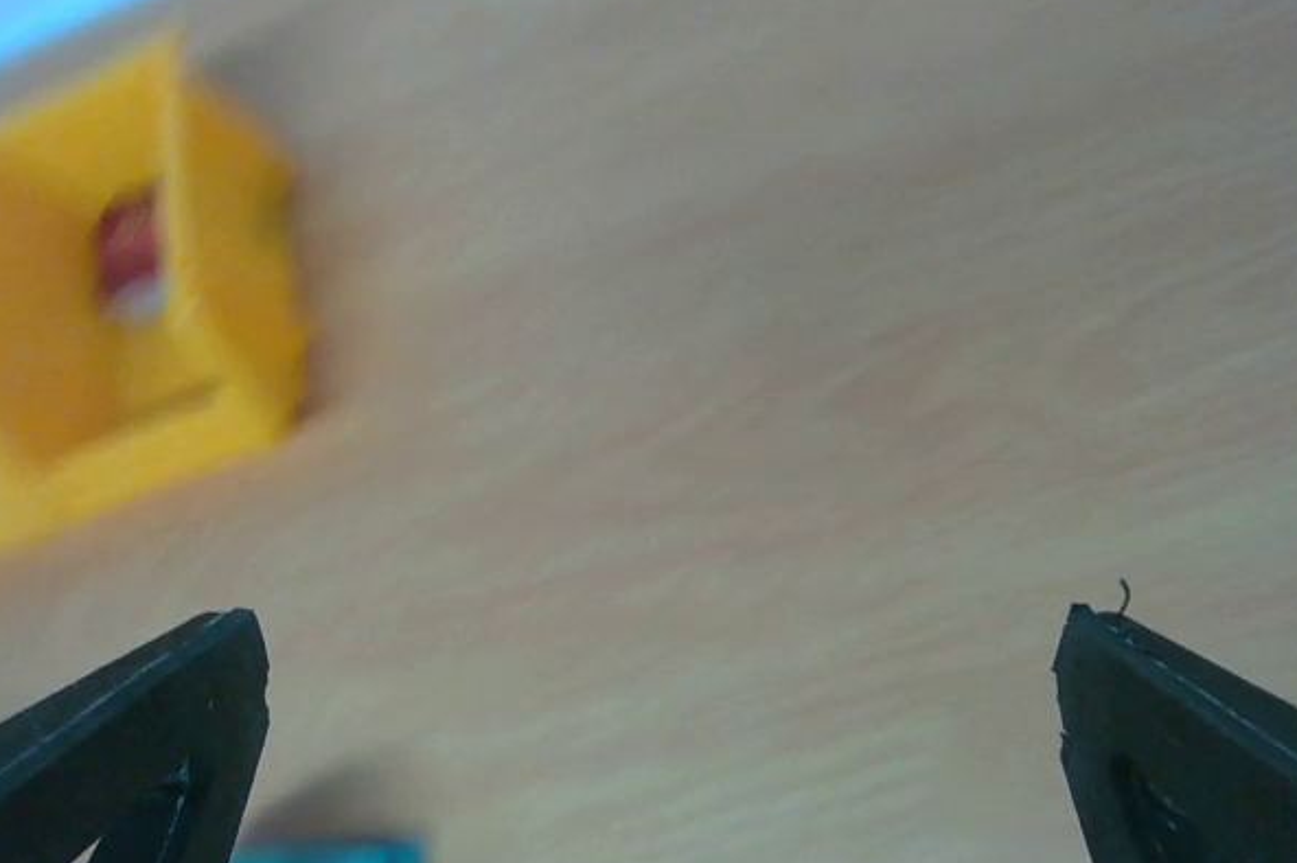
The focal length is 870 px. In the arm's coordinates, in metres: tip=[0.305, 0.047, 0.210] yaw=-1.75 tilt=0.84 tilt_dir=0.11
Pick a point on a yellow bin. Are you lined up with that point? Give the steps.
Yellow bin: pixel (86, 410)
Where the gripper would land if lowered vertically: (855, 664)
Error right in the image ≈ -0.332 m
Error up in the image ≈ 0.109 m
Image right, in the arm's axes = (cos(yaw), sin(yaw)) = (cos(-1.75), sin(-1.75)) = (-0.178, -0.984)
Image up, in the arm's axes = (-sin(yaw), cos(yaw)) = (0.984, -0.178)
Move = error right × image right + error up × image up = -0.332 × (-0.178, -0.984) + 0.109 × (0.984, -0.178) = (0.166, 0.307) m
New position = tip + move = (0.305, 0.047) + (0.166, 0.307) = (0.471, 0.354) m
Length of the move = √(0.166² + 0.307²) = 0.349 m
Lined up (within 0.02 m)? 0.349 ≥ 0.02, so no
